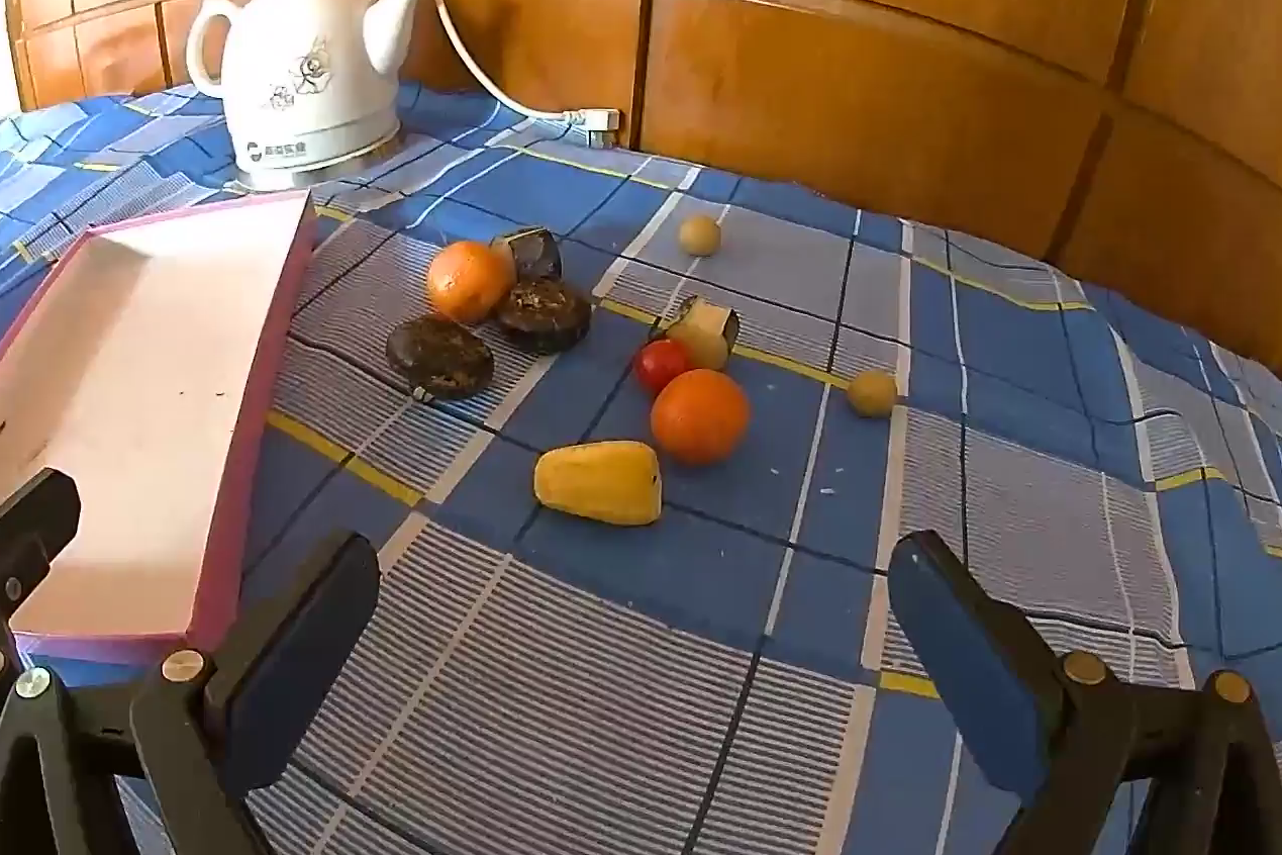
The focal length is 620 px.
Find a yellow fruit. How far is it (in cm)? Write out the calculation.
Position in the image: (592, 480)
Edges: (533, 483), (661, 483)
Size in pixels = 661 − 533 = 128 px
True size ≈ 4.8 cm
Depth = focal length × true size ÷ size in pixels = 620 × 4.8 ÷ 128 = 23.2 cm
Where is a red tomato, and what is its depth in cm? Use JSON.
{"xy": [659, 361], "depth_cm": 28.0}
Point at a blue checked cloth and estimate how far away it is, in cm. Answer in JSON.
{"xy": [676, 736], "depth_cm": 17.4}
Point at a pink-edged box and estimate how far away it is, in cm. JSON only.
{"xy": [131, 375], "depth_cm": 27.2}
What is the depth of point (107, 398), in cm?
25.8
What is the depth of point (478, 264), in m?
0.298
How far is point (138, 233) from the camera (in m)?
0.331
